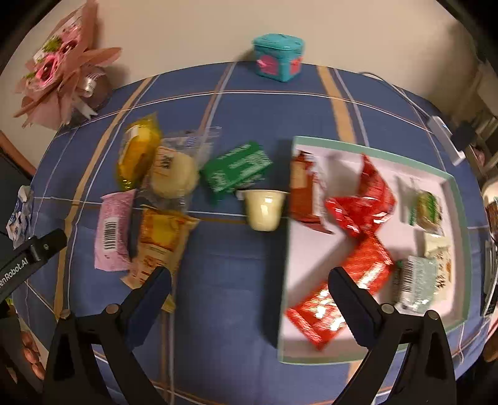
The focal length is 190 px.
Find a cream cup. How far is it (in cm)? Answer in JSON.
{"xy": [265, 209], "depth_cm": 17.5}
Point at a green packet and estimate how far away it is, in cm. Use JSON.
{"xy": [238, 170], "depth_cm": 19.6}
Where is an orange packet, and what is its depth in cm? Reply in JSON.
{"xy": [162, 240], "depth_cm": 16.3}
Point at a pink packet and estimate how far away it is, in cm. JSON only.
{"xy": [112, 229], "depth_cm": 17.4}
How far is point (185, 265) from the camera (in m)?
0.188
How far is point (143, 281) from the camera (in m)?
0.148
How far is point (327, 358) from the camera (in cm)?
12.9
